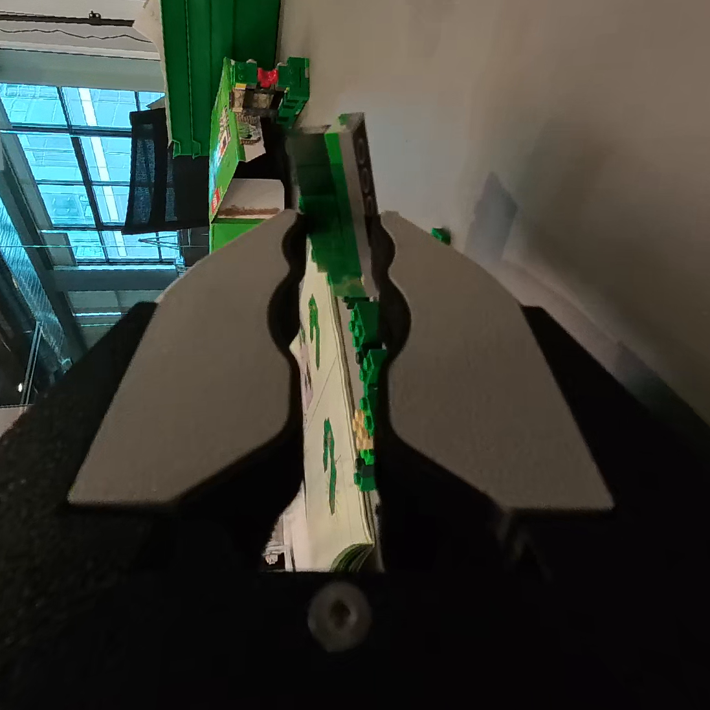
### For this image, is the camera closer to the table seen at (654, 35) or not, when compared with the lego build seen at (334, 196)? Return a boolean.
true

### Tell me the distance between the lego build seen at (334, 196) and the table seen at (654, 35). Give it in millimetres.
About 74 mm.

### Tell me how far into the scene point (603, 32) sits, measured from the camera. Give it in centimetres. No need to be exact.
I'd estimate 9 cm.

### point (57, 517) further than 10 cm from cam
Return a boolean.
false

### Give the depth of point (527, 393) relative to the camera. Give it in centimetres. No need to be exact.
Its depth is about 8 cm.

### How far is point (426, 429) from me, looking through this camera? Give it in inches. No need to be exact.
3 in or so.

